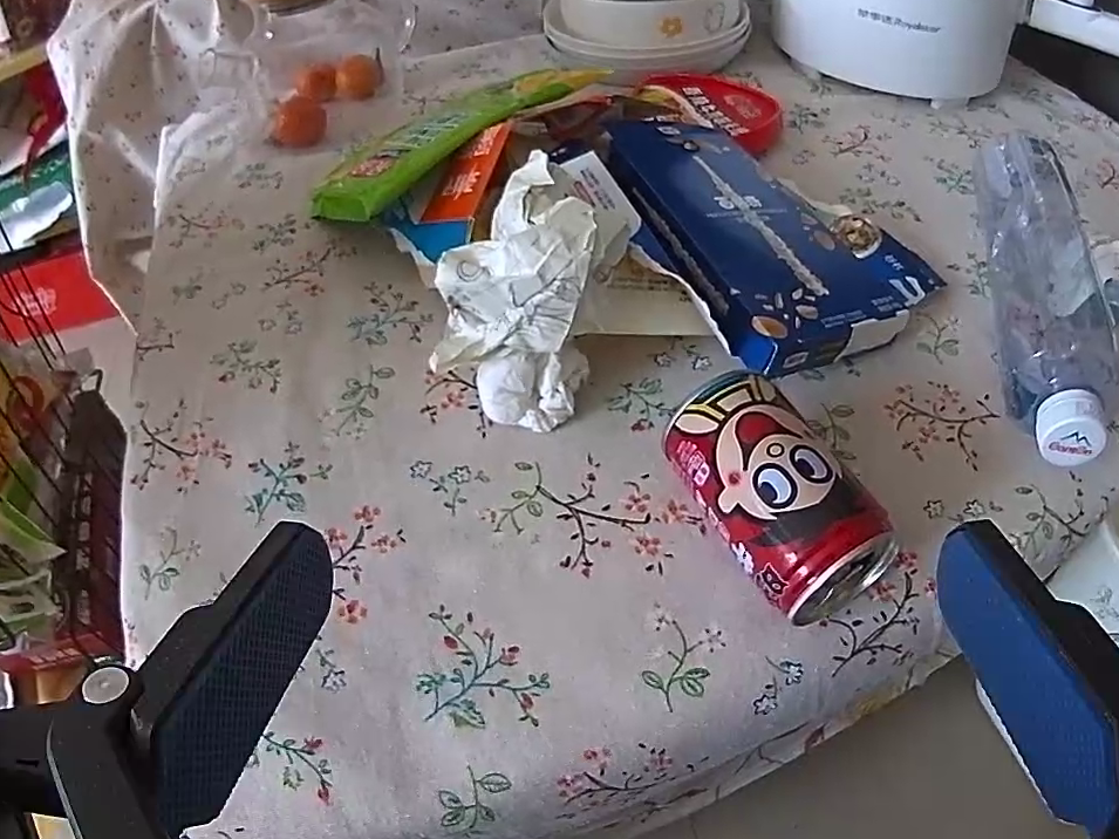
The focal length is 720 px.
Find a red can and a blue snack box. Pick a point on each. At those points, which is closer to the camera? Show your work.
Red can: at (770, 484), depth ≈ 23.2 cm
Blue snack box: at (803, 288), depth ≈ 32.3 cm
Depths: 23.2 < 32.3
Closer: red can
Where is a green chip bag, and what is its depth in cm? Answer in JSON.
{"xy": [393, 162], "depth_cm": 35.3}
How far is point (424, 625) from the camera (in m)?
0.240
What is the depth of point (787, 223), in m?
0.363
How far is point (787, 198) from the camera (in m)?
0.383
